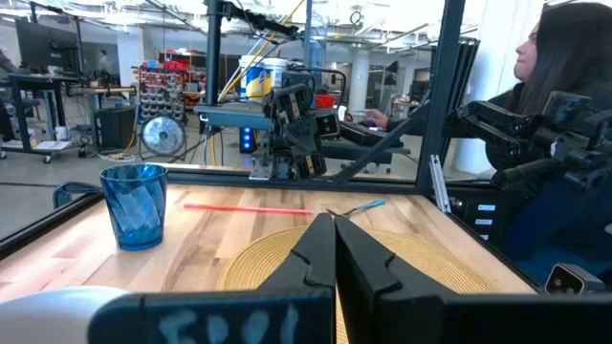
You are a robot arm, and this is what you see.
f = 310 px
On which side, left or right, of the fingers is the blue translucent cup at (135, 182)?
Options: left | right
left
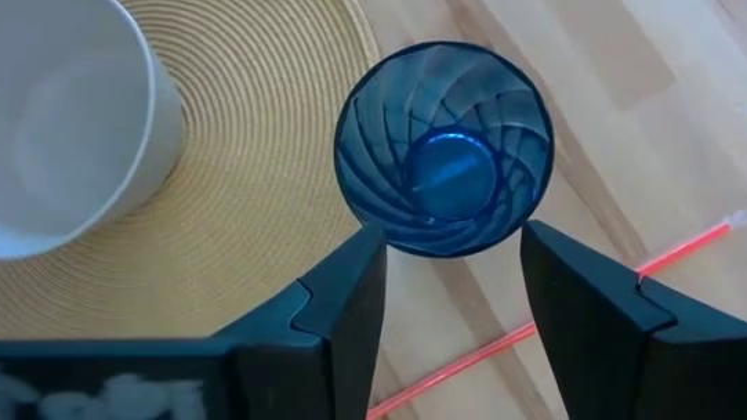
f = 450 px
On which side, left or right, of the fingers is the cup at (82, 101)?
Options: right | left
left
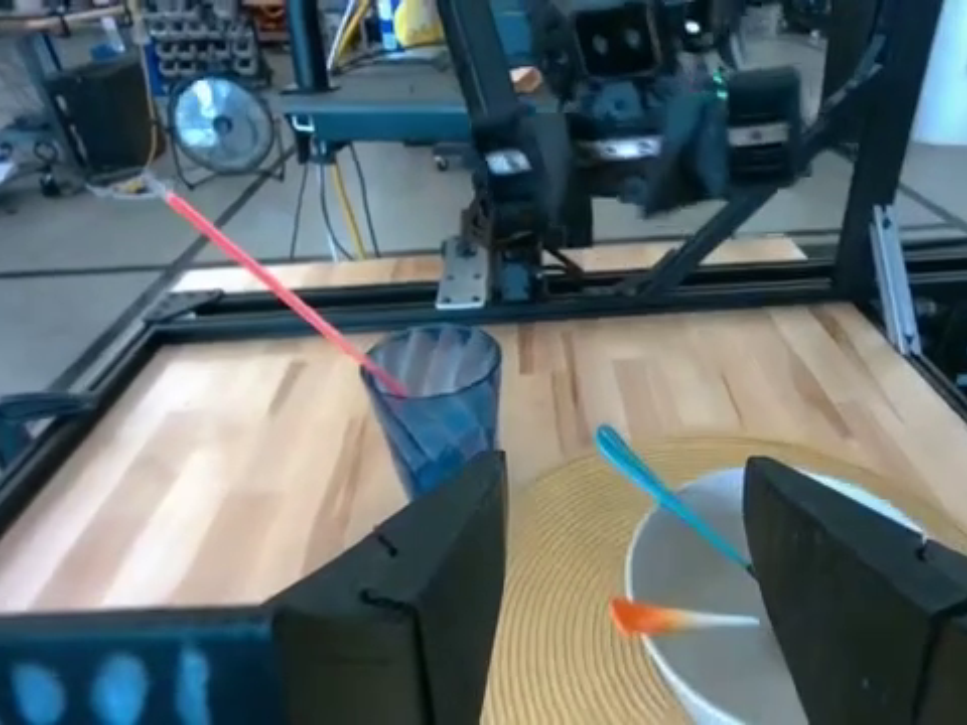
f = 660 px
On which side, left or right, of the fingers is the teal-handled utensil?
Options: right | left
right
